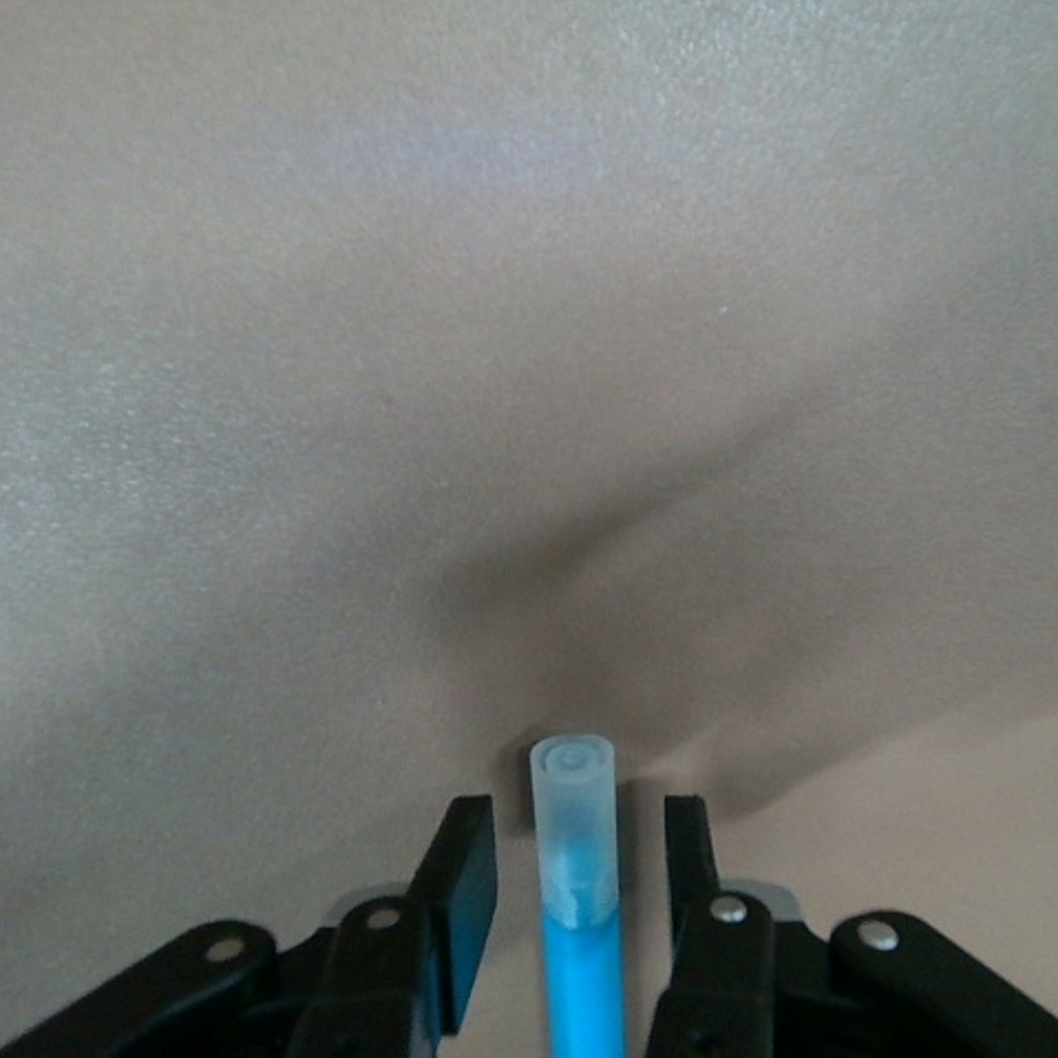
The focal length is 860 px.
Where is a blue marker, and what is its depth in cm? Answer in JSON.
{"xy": [579, 970], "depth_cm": 15.6}
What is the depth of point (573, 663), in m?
0.155
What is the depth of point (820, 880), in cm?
17.8
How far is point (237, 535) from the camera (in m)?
0.143
